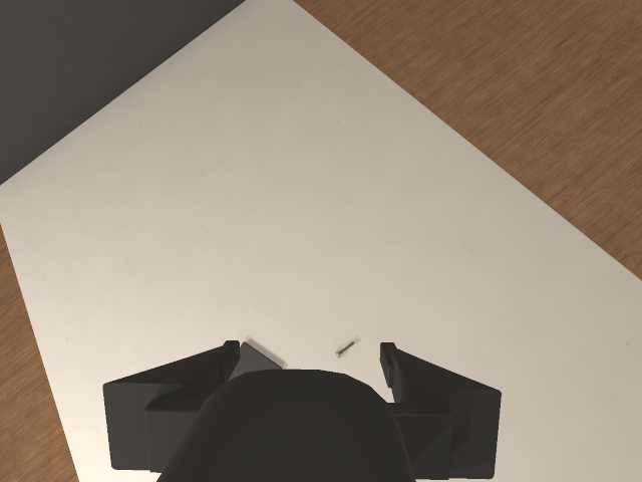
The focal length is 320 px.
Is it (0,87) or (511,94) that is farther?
(511,94)

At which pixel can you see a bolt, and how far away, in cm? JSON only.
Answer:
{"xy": [338, 353], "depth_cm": 44.0}

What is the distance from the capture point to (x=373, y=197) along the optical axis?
1.674 ft

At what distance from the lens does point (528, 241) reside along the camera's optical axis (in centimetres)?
44.2

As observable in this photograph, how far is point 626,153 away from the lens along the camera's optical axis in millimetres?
1089

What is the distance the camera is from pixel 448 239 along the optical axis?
1.526ft

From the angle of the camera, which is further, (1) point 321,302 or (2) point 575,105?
(2) point 575,105

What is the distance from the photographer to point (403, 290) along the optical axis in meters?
0.456

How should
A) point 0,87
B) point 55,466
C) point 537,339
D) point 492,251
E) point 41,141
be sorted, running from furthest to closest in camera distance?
point 55,466 → point 41,141 → point 0,87 → point 492,251 → point 537,339

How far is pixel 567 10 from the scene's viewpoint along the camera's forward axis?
4.297 ft

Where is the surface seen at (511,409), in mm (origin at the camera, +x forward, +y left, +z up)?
(387, -231, -204)

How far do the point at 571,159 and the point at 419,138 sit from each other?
0.939m

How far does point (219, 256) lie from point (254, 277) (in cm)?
7.6

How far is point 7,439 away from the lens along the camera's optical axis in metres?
1.236

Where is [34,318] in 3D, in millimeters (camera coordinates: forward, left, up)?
(574, 515, -140)

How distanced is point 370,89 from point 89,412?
2.319 ft

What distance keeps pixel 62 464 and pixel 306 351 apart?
132.7 centimetres

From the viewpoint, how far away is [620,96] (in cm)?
115.3
